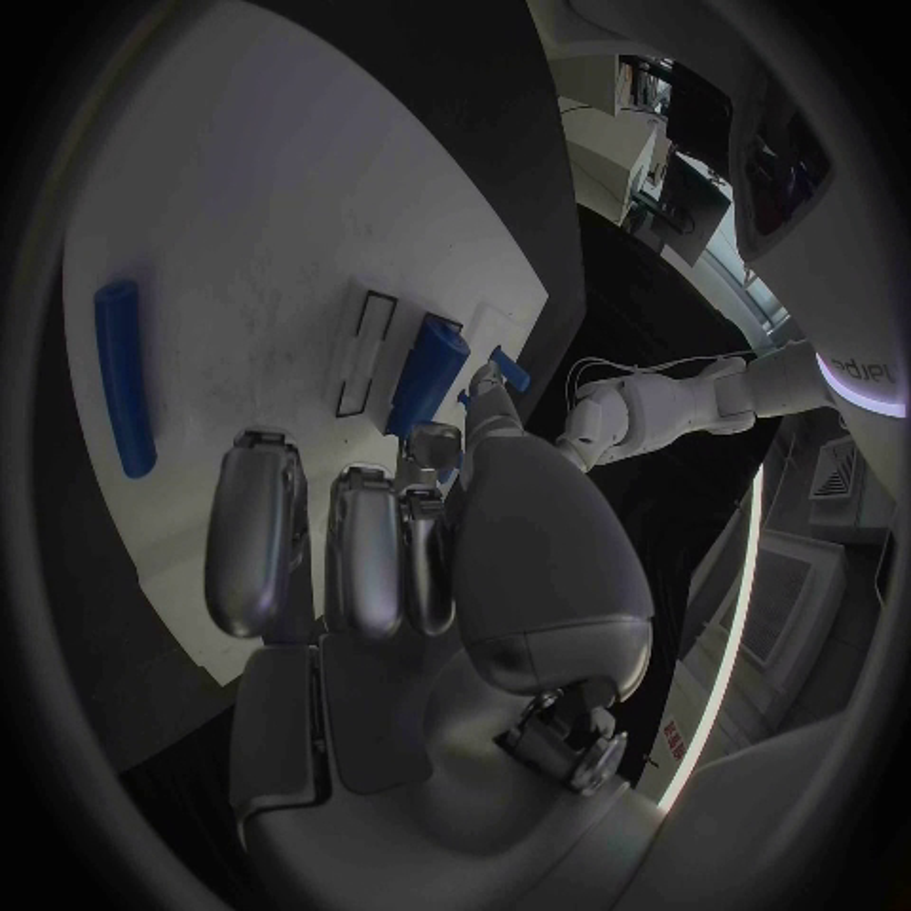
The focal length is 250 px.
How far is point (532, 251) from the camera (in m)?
0.21
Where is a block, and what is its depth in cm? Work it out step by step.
Position in the image: (426, 372)
Opposite edges: (403, 371), (448, 390)
Apparent span = √((448 − 403)² + (390 − 371)²) = 49 px
True span ≈ 2.8 cm
Distance from the camera = focal length × true span / apparent span = 250 × 2.8 / 49 = 14.3 cm
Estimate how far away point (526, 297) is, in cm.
25.5
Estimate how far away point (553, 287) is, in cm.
30.7
